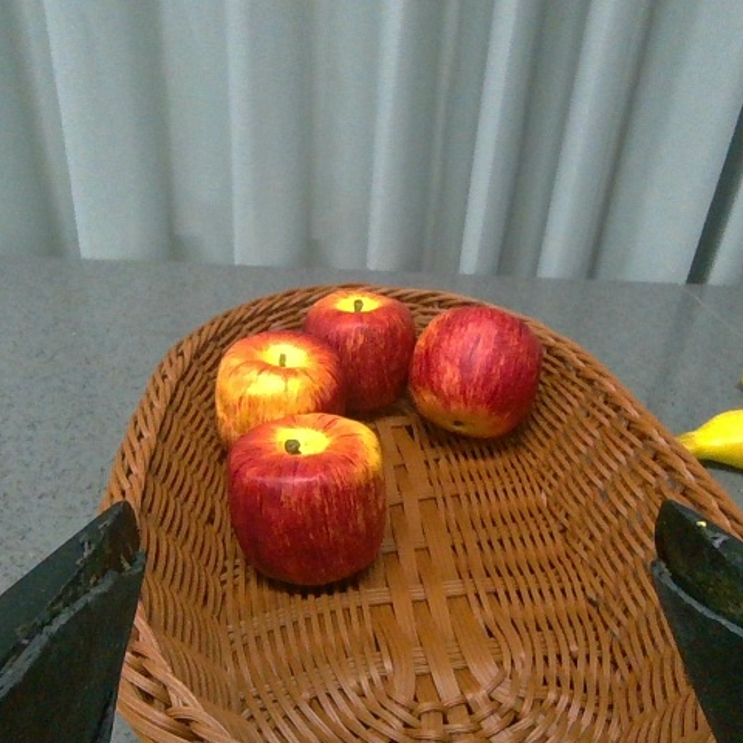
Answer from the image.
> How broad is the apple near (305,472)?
around 6 cm
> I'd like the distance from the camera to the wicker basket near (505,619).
around 25 cm
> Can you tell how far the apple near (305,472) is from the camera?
around 24 cm
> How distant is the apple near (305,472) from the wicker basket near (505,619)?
around 10 cm
